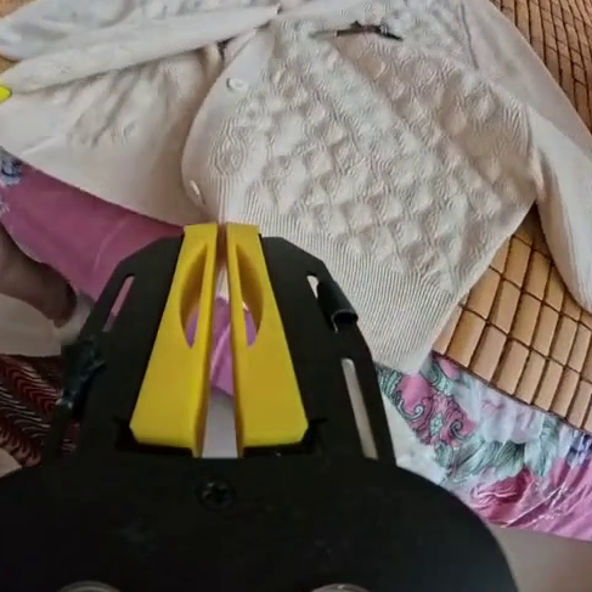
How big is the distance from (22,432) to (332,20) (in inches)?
24.62

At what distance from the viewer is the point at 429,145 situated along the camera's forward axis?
0.291 metres

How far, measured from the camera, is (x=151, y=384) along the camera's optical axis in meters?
0.067

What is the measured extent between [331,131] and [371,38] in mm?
159

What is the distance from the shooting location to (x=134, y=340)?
2.88 inches

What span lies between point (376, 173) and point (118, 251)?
9.37 inches

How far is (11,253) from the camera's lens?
47.1cm

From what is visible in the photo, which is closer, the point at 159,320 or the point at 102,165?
the point at 159,320

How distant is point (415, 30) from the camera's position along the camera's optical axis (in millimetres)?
331

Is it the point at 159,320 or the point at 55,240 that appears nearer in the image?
the point at 159,320

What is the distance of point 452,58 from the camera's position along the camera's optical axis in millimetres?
309

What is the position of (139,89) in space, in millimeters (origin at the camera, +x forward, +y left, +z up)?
(284, 158, 213)

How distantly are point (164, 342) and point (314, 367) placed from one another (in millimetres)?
34

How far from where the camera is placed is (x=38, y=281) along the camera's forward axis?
56.4 centimetres

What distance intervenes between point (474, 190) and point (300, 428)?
0.977 feet

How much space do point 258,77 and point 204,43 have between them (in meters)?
0.085

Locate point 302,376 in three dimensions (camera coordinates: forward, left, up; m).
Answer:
(0.075, -0.002, -0.017)

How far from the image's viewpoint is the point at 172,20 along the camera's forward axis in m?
0.288

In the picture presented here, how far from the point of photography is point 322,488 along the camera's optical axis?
54mm

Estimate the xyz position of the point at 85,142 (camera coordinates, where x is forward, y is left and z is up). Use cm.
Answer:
(27.2, 20.8, 14.9)

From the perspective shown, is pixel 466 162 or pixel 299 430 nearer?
pixel 299 430
